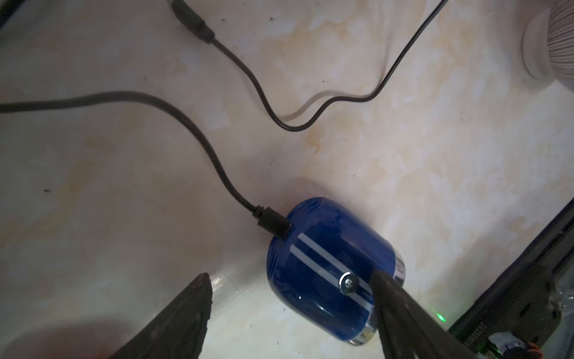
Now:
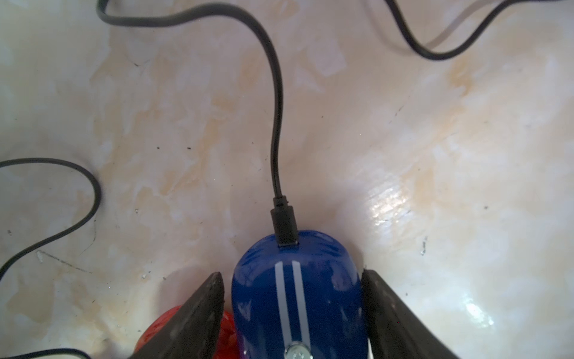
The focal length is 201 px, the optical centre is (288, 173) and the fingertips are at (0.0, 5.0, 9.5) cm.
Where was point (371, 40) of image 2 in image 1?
[250, 107]
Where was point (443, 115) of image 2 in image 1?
[303, 165]
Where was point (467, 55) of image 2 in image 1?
[315, 126]
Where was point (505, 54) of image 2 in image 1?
[337, 128]
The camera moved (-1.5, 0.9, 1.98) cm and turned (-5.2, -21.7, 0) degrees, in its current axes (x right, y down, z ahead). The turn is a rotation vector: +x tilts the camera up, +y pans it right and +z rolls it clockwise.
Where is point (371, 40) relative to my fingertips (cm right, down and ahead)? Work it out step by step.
Match in image 1: (250, 107)
Lens distortion: small
Without the rotation = (250, 107) rotated by (5.2, 21.7, 0) degrees = (327, 86)
Disparity in y = 86 - 40 = 46 px
Pixels from centre = 86 - 173 = -87 px
Depth = (focal length * move down - pixels from centre * move ahead) / disparity = (201 * 0.9 - (-87) * 1.98) / 46 = (180.9 - (-172.26)) / 46 = 353.16 / 46 = 7.7 cm
Right of the camera: about 3.2 cm
Down from the camera: about -4.8 cm
Offset = (right, down, depth) - fingertips = (3.2, -4.8, 7.7) - (0.0, 5.0, 9.5) = (3.2, -9.8, -1.8) cm
Is that point where the fingertips would close? no
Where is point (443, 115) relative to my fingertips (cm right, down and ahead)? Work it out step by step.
Match in image 1: (303, 165)
Lens distortion: small
Without the rotation = (303, 165) rotated by (5.2, 21.7, 0) degrees = (386, 144)
Disparity in x = 386 - 443 = -57 px
Pixels from centre = 386 - 288 = 98 px
Depth = (focal length * move right - pixels from centre * move ahead) / disparity = (201 * (-1.5) - 98 * 1.98) / (-57) = (-301.5 - 194.04) / (-57) = -495.54 / (-57) = 8.7 cm
Right of the camera = (x - centre x) * depth / focal length = (443 - 288) * 8.7 / 201 = 6.7 cm
Down from the camera = (y - centre y) * depth / focal length = (115 - 173) * 8.7 / 201 = -2.5 cm
Offset = (right, down, depth) - fingertips = (6.7, -2.5, 8.7) - (0.0, 5.0, 9.5) = (6.7, -7.5, -0.8) cm
Is that point where the fingertips would close? no
